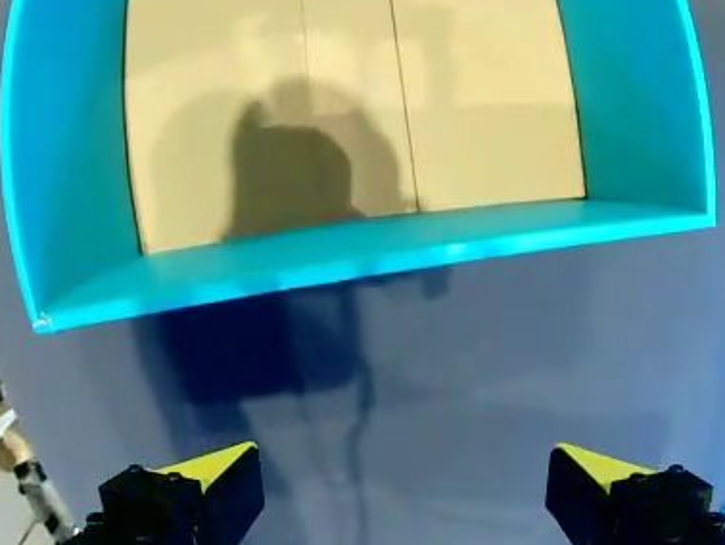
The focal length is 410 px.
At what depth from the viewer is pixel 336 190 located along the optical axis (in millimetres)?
286

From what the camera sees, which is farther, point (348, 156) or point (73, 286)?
point (348, 156)

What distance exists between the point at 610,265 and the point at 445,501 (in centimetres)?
28.1

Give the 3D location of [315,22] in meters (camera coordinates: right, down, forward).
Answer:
(-0.039, -0.185, 0.259)

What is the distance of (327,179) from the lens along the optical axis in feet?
0.932

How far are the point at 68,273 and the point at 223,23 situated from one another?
204 mm

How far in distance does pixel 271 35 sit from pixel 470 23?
15.1 centimetres

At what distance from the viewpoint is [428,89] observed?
0.276 meters

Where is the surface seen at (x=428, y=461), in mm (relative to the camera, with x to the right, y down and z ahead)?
(58, 174, 341)

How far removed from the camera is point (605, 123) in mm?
253

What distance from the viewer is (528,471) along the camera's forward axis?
0.355 m

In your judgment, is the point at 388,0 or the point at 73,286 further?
the point at 388,0

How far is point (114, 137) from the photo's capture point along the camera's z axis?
24.7 centimetres

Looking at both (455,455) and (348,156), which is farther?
(455,455)

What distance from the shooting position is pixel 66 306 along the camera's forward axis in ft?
0.509

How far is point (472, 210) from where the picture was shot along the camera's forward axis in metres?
0.275

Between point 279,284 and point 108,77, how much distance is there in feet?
0.750
